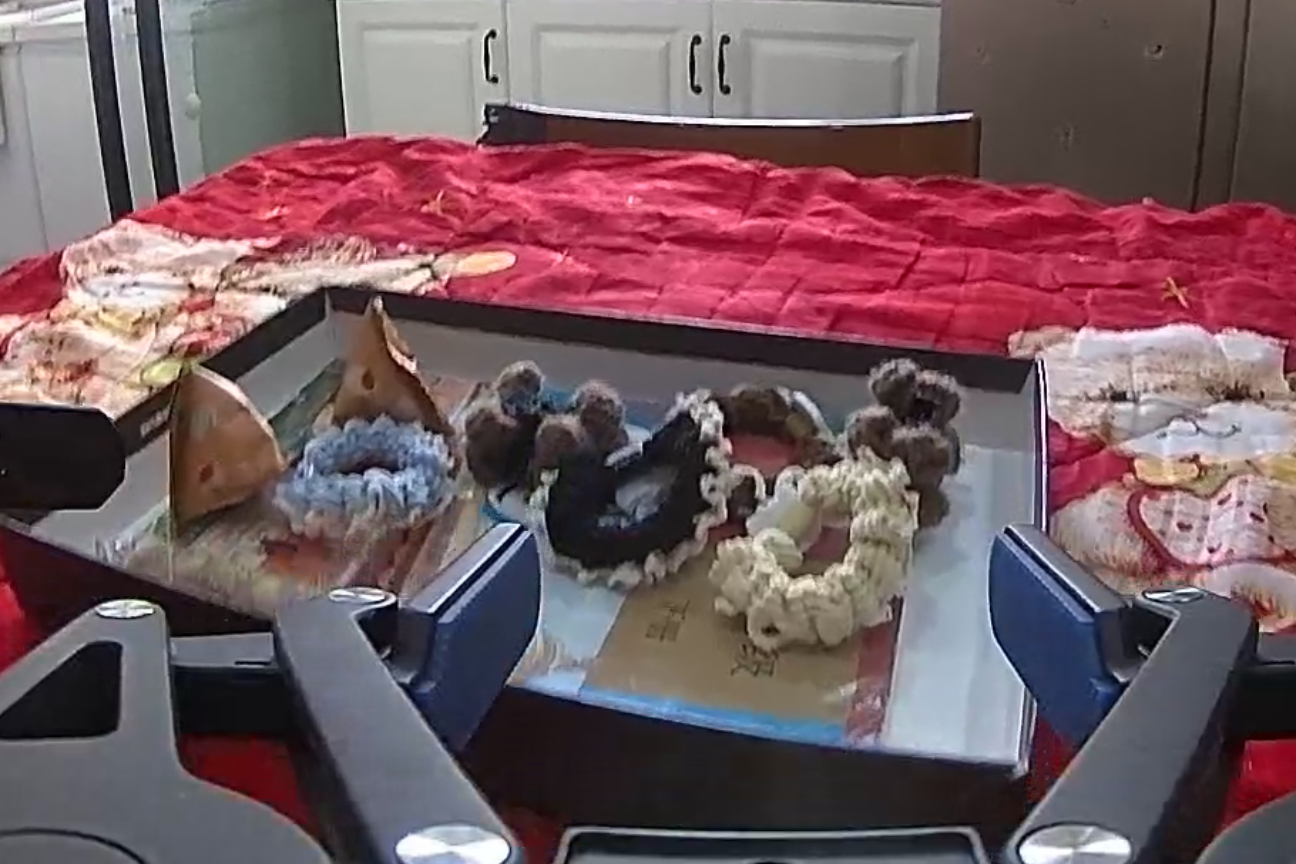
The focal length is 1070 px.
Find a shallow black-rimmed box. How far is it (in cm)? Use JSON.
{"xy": [897, 755], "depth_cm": 20.6}
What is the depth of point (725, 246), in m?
0.622
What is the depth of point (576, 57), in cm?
205.3
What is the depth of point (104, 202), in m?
2.264
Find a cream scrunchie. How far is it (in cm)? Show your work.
Position in the image: (762, 581)
Opposite edges: (711, 573), (912, 539)
Apparent span = √((912 - 711)² + (573 - 539)²) = 204 px
Actual span ≈ 6.0 cm
Distance = focal length × actual span / apparent span = 1070 × 6.0 / 204 = 31.5 cm
